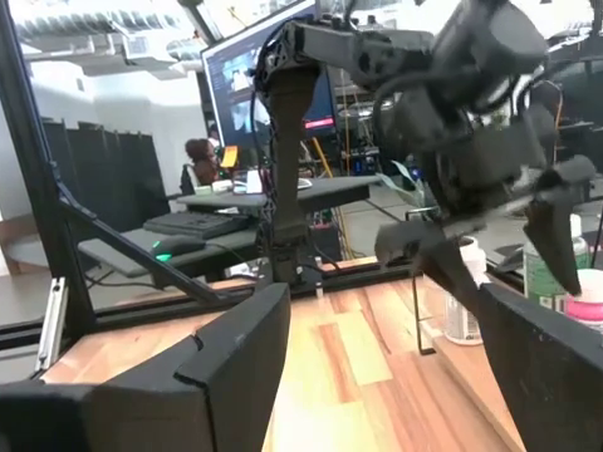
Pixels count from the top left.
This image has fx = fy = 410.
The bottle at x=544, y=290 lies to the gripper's right.
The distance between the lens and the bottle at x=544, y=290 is 0.43 meters.
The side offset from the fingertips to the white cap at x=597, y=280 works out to 0.20 meters right.
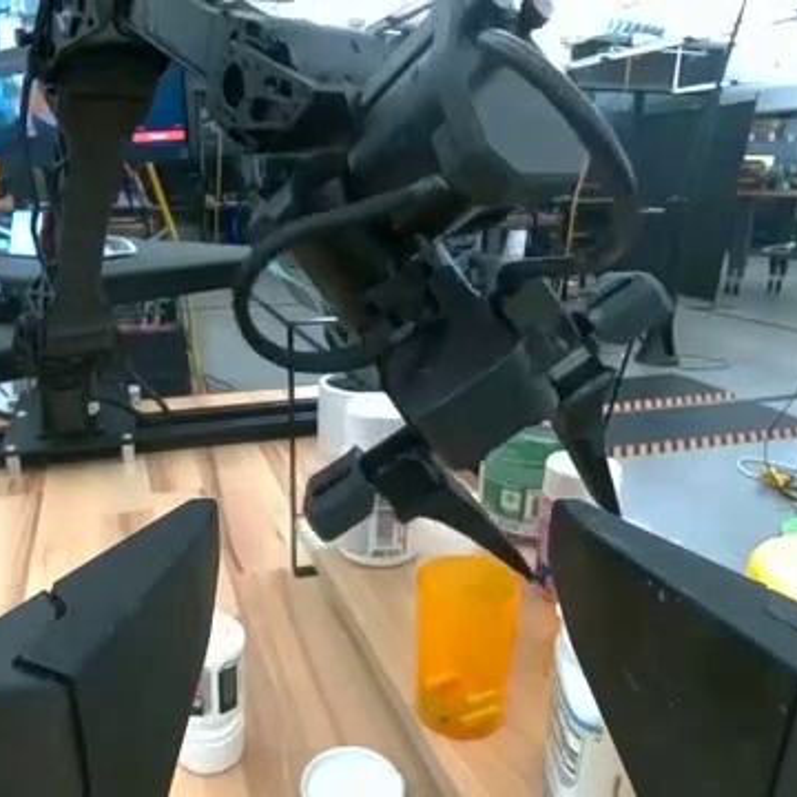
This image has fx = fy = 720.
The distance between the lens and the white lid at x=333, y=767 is 0.33 meters.
